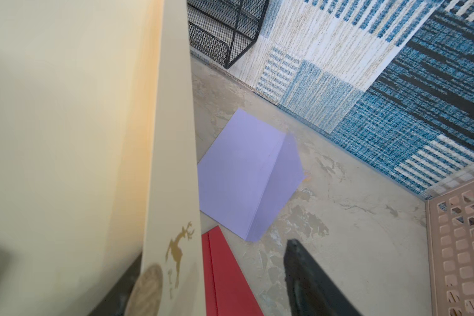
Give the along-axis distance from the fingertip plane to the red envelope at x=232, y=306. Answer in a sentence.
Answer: The forward offset of the red envelope at x=232, y=306 from the gripper's fingertips along the gripper's axis is 7.2 cm.
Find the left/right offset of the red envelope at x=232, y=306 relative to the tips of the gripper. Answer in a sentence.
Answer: The horizontal offset in the image from the tool tip to the red envelope at x=232, y=306 is 0.9 cm right.
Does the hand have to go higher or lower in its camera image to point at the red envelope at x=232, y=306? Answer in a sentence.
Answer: In the wrist camera image, pointing straight at the red envelope at x=232, y=306 requires the gripper to move down.
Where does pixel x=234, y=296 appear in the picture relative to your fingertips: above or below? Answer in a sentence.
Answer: Pixel x=234, y=296 appears below the fingertips in the picture.
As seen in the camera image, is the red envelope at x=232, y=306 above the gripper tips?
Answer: No.
